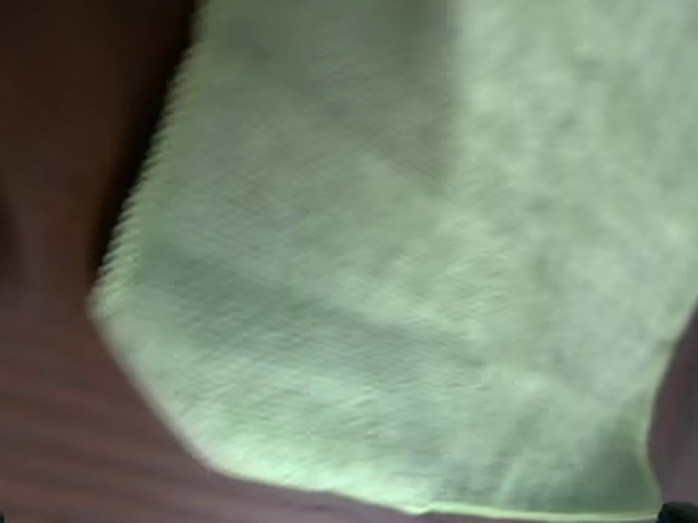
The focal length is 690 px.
farther of the spot at pixel (137, 281) and the spot at pixel (335, 30) - The spot at pixel (335, 30)
nearer item, the spot at pixel (126, 35) vs the spot at pixel (264, 387) - The spot at pixel (126, 35)
the spot at pixel (541, 15) observed depth - 8.1 inches
depth reading for the spot at pixel (409, 466) - 8.1 inches
range the spot at pixel (541, 15) to the spot at pixel (126, 35) - 5.0 inches
estimated depth of the spot at pixel (399, 492) - 8.1 inches
